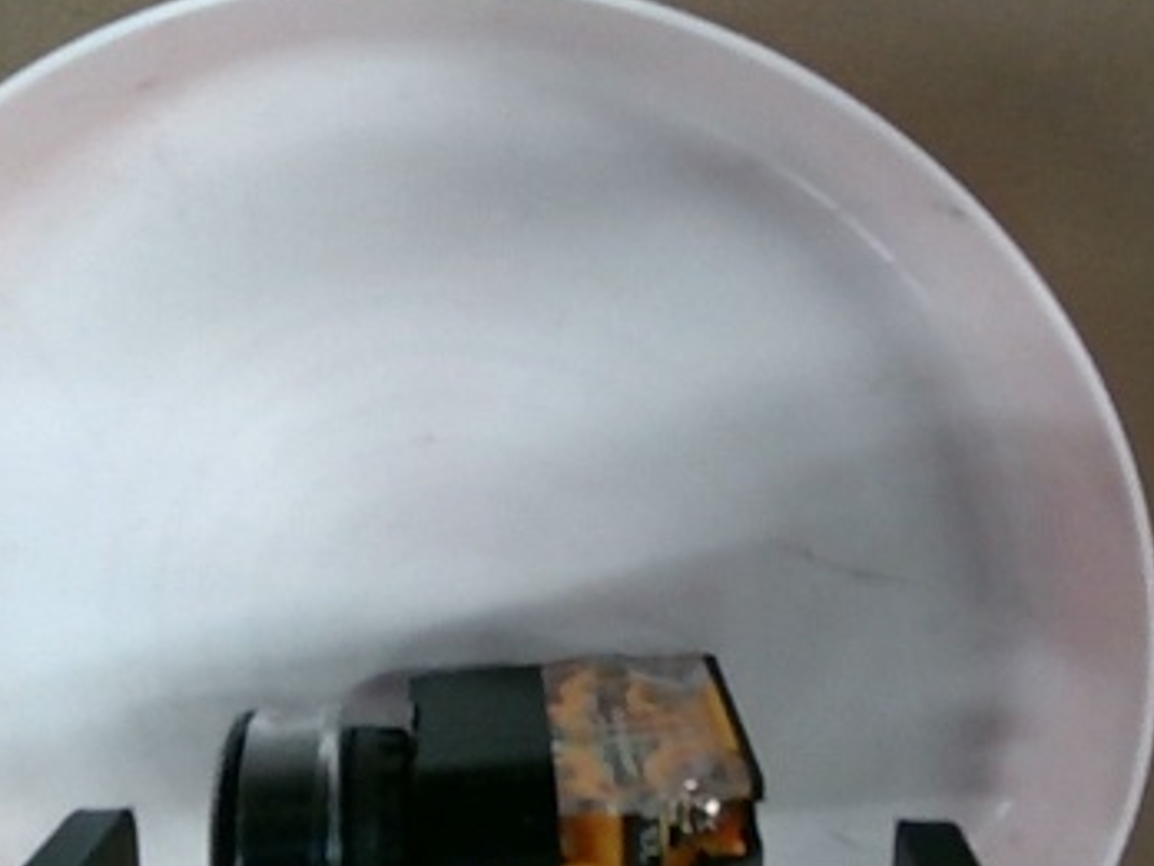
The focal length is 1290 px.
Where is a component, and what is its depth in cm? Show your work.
Location: (572, 801)
Endpoints: (213, 824), (754, 824)
Apparent span = 754 - 213 = 541 px
Real span ~ 6.6 cm
Distance = focal length * real span / apparent span = 1290 * 6.6 / 541 = 15.7 cm
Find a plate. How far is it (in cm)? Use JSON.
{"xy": [349, 326], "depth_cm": 17.2}
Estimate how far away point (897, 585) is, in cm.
17.9
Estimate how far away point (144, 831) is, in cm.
19.5
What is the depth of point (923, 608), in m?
0.180
